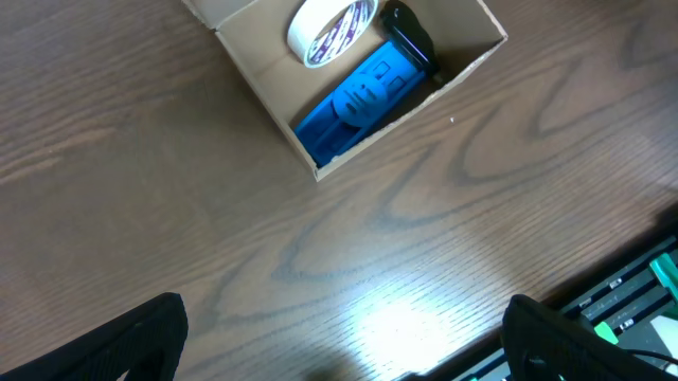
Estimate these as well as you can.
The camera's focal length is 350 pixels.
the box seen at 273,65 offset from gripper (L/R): 0.07m to the left
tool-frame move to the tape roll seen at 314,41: 0.02m to the left, 0.06m up, 0.25m forward
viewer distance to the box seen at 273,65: 0.36m
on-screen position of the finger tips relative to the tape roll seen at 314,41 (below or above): below
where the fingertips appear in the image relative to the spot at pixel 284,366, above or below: above
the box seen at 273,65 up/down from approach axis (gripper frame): 0.03m up
